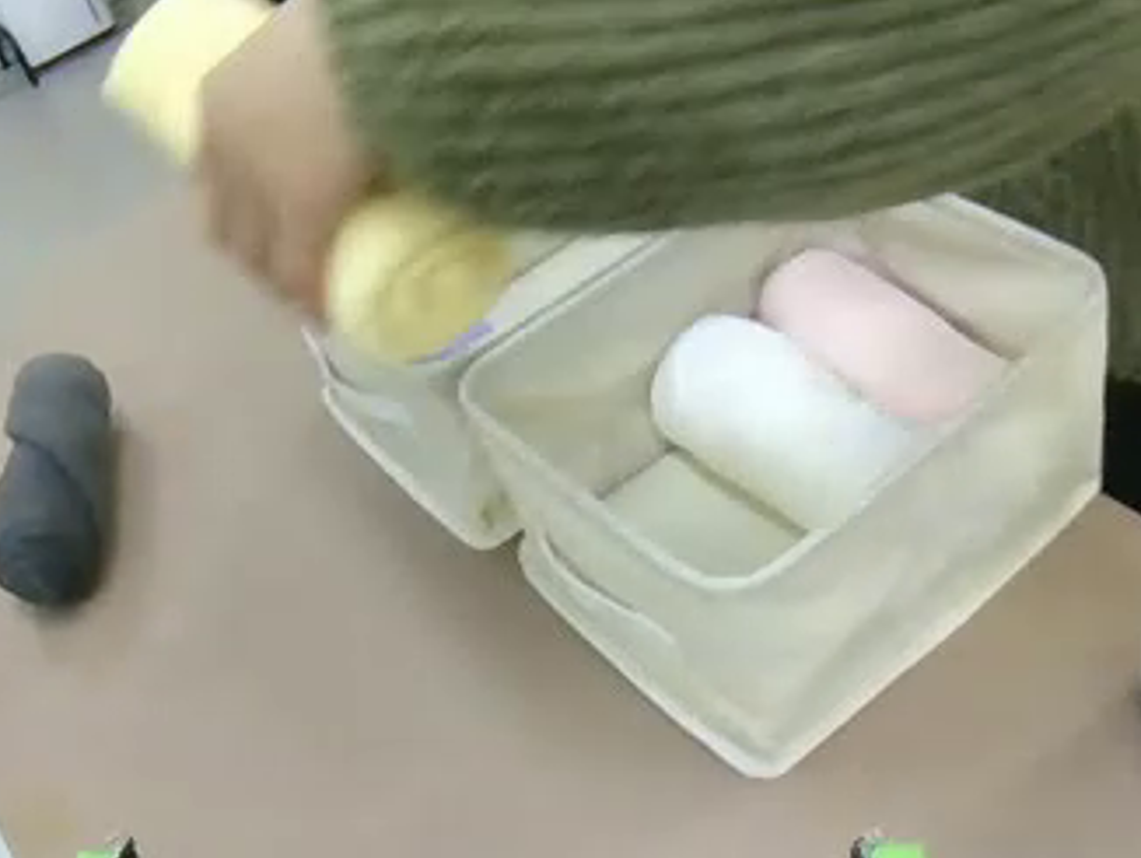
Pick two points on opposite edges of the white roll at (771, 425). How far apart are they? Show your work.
True span ≈ 8.0 cm
Edge pixels: (734, 481), (815, 363)
Apparent span = √((815 − 734)² + (481 − 363)²) = 143 px
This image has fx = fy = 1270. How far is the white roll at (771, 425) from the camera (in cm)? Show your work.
Depth = focal length × true span ÷ apparent span = 1270 × 8.0 ÷ 143 = 71.0 cm
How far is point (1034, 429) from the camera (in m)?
0.577
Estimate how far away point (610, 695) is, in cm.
66.5
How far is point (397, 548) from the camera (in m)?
0.781
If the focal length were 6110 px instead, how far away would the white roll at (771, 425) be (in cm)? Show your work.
Depth = focal length × true span ÷ apparent span = 6110 × 8.0 ÷ 143 = 341.8 cm
